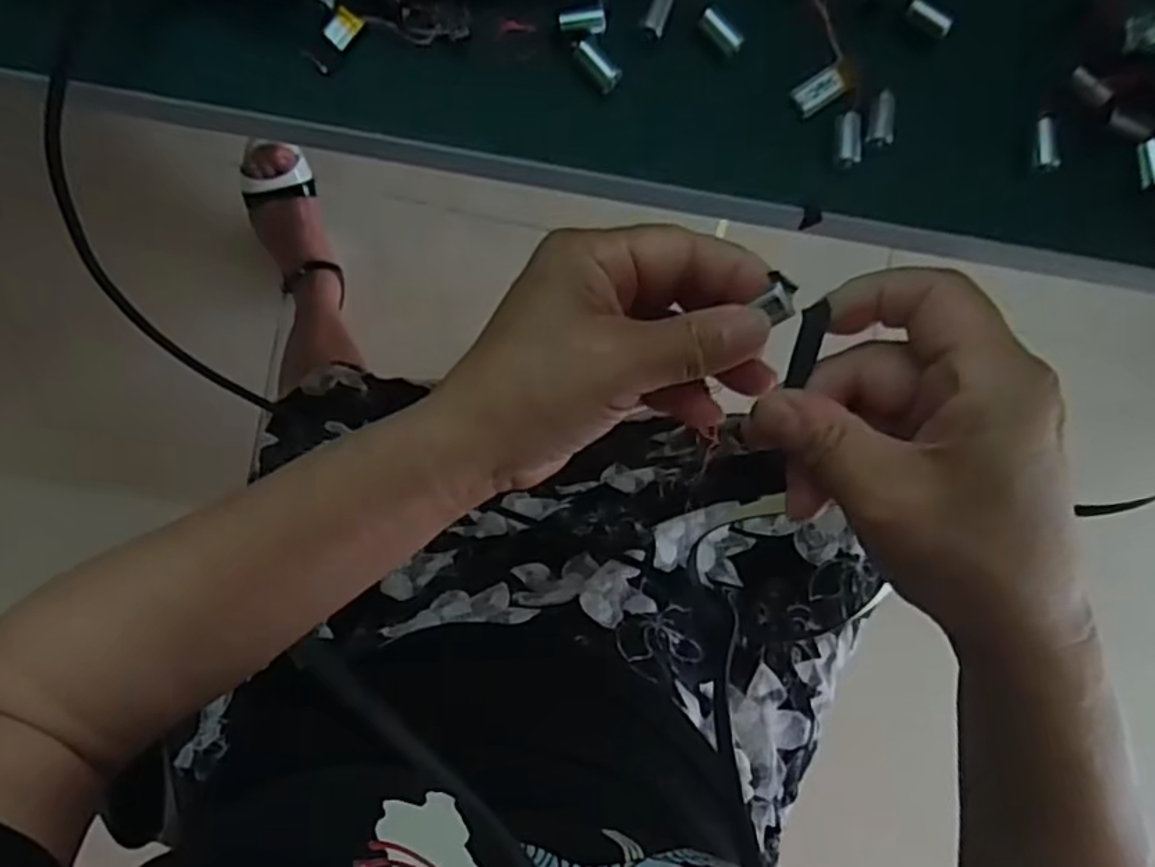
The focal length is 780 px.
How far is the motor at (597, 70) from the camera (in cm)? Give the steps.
Endpoints: (575, 42), (616, 88)
Actual size ≈ 2.5 cm
Size in pixels = √((616 - 575)² + (88 - 42)²) = 62 px
Depth = focal length · actual size / size in pixels = 780 · 2.5 / 62 = 31.5 cm
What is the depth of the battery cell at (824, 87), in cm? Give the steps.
Endpoints: (794, 107), (847, 73)
Actual size ≈ 2.6 cm
Size in pixels = √((847 - 794)² + (107 - 73)²) = 63 px
Depth = focal length · actual size / size in pixels = 780 · 2.6 / 63 = 32.2 cm
